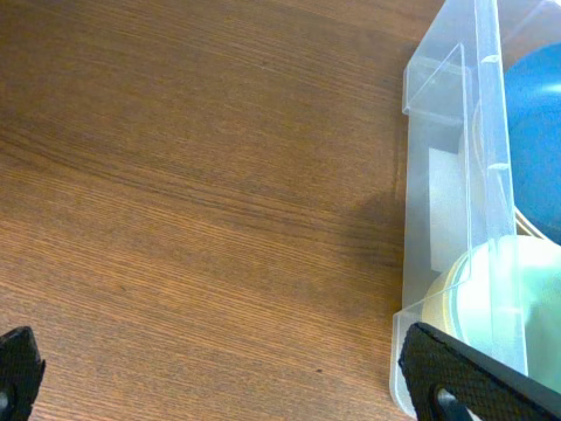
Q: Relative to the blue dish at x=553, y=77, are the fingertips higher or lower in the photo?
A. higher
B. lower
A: B. lower
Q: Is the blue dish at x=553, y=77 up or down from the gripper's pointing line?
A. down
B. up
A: B. up
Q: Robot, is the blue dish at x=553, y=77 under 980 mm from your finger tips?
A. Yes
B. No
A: A. Yes
